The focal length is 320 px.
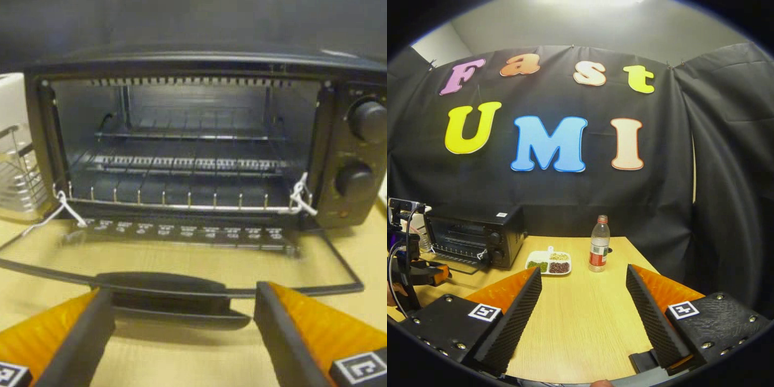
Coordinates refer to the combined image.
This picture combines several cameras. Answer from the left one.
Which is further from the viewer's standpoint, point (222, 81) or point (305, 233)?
point (305, 233)

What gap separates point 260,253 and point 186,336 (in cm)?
12.6

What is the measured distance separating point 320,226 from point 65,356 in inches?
11.12

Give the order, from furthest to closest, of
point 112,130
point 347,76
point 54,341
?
point 112,130
point 347,76
point 54,341

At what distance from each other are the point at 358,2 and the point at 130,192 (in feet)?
1.87

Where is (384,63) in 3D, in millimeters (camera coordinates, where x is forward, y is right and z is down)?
(503, 392, -279)

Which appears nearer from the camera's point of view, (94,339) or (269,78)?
(94,339)

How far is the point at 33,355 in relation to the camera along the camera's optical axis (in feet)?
0.29

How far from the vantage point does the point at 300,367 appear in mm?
84

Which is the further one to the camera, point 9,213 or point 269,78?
point 9,213

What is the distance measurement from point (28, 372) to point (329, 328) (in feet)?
0.35

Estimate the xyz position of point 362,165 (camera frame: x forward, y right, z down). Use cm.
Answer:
(26.7, 15.8, -2.5)

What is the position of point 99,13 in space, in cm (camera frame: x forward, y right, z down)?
(47.9, -17.2, -37.4)

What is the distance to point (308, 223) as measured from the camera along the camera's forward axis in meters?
0.31

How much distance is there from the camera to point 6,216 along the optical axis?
0.36 metres

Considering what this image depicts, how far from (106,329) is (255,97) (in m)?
0.43

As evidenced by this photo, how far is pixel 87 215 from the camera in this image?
13.17 inches

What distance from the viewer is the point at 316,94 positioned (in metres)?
0.24

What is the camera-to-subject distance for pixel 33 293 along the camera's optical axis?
0.871 ft

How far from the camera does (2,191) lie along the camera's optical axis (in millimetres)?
346

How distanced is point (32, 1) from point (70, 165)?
1.455ft

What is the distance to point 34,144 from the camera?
0.30 meters

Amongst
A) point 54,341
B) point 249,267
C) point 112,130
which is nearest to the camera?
point 54,341
